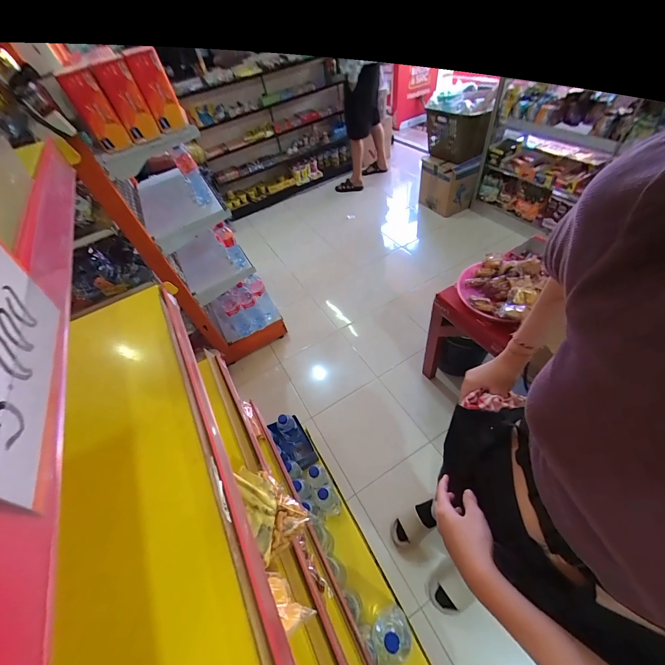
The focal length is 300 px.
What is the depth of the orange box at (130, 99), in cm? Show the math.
Opposite edges: (105, 61), (149, 140)
True size ~ 27.6 cm
Apparent size = sqrt((149 - 105)**2 + (140 - 61)**2) = 90 px
Distance = focal length * true size / apparent size = 300 * 27.6 / 90 = 92.0 cm
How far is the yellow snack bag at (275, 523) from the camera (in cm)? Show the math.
Opposite edges: (234, 472), (270, 564)
True size ~ 15.5 cm
Apparent size = sqrt((270 - 234)**2 + (564 - 472)**2) = 99 px
Distance = focal length * true size / apparent size = 300 * 15.5 / 99 = 47.0 cm
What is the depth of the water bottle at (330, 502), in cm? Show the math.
Opposite edges: (328, 485), (328, 515)
True size ~ 9.8 cm
Apparent size = 515 - 485 = 30 px
Distance = focal length * true size / apparent size = 300 * 9.8 / 30 = 98.0 cm
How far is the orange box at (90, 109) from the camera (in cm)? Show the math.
Opposite edges: (69, 69), (120, 149)
True size ~ 29.2 cm
Apparent size = sqrt((120 - 69)**2 + (149 - 69)**2) = 95 px
Distance = focal length * true size / apparent size = 300 * 29.2 / 95 = 92.2 cm
